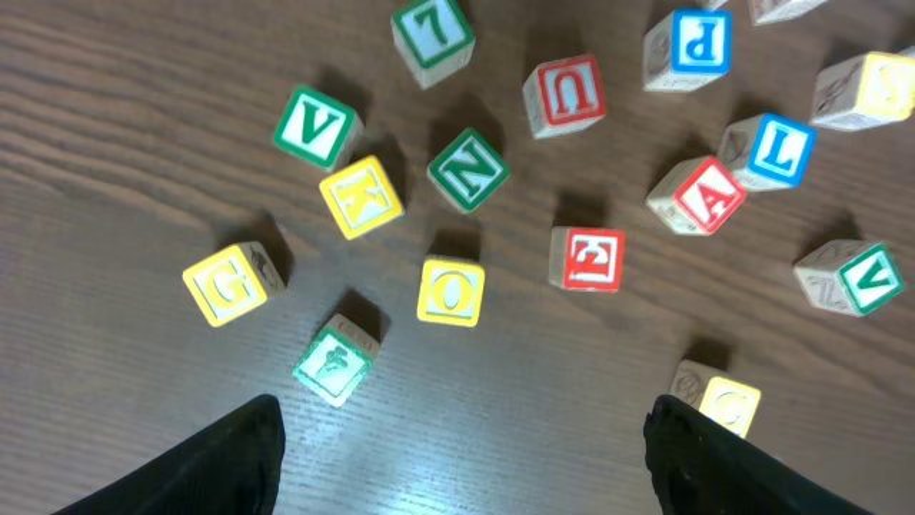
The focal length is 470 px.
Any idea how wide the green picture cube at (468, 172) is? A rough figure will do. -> about 0.03 m
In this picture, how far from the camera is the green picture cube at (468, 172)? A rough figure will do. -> about 0.22 m
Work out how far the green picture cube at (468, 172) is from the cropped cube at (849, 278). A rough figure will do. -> about 0.21 m
